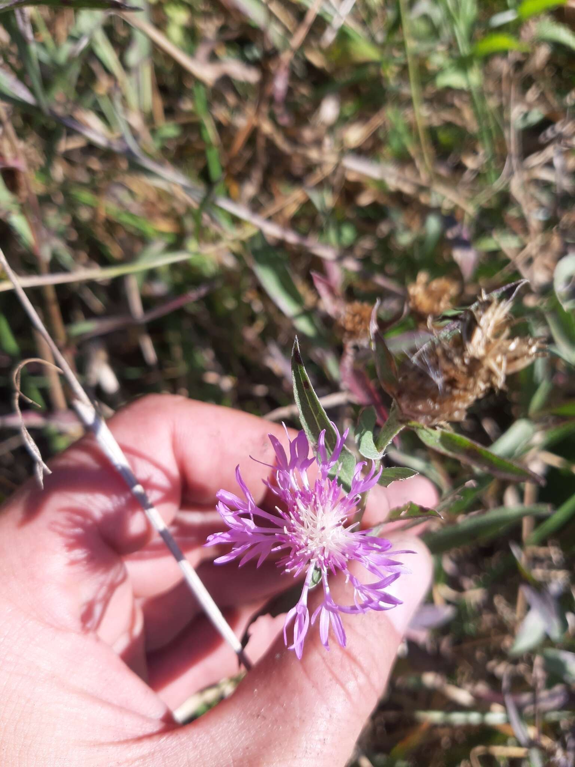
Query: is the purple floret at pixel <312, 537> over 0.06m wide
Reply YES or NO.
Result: NO
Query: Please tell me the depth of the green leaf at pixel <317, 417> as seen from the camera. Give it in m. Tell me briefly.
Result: About 0.156m.
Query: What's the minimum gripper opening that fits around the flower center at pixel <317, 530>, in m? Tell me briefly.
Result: About 0.014m across.
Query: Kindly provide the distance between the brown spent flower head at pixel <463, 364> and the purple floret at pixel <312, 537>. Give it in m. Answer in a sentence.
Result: It's about 0.044m.
